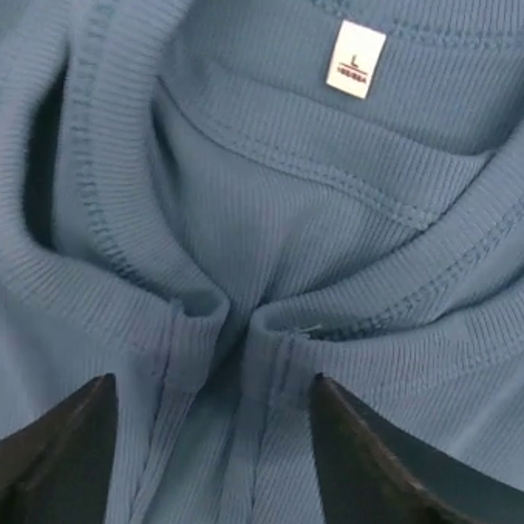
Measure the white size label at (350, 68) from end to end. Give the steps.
Physical size: about 1.6 cm
Endpoints: (343, 91), (364, 27)
Apparent size = sqrt((364 - 343)^2 + (91 - 27)^2) = 67 px
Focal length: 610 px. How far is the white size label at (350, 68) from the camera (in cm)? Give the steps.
Depth = focal length * physical size / apparent size = 610 * 1.6 / 67 = 14.6 cm
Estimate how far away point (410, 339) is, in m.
0.161
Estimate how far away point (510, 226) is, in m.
0.157
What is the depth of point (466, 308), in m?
0.164
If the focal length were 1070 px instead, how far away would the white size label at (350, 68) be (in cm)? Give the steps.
Depth = focal length * physical size / apparent size = 1070 * 1.6 / 67 = 25.6 cm
